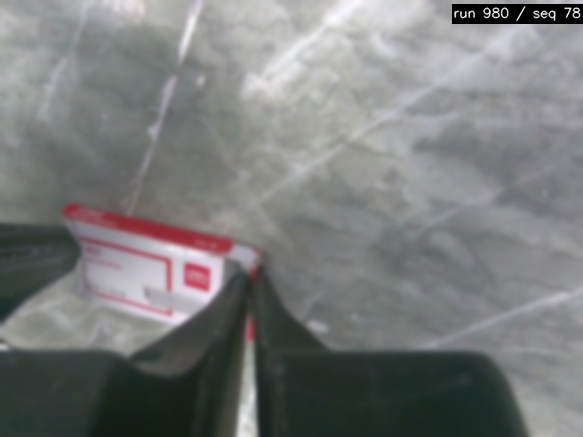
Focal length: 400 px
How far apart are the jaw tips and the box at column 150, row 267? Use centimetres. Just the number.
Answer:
3.8
